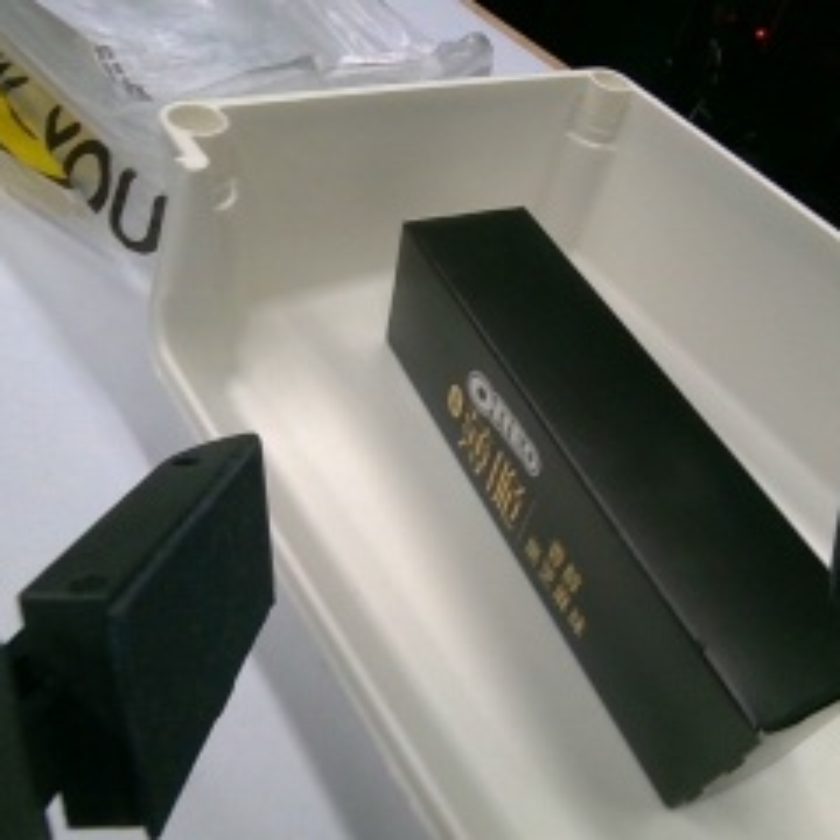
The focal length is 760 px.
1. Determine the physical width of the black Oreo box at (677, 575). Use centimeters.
Best guess: 6.7 centimeters.
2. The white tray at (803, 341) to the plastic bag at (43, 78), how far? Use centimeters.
I'd say 29.6 centimeters.
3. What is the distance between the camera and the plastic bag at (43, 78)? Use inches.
10.9 inches, roughly.
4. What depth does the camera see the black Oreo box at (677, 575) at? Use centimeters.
18.1 centimeters from the camera.
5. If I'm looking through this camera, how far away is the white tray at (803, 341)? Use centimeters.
28.3 centimeters, roughly.
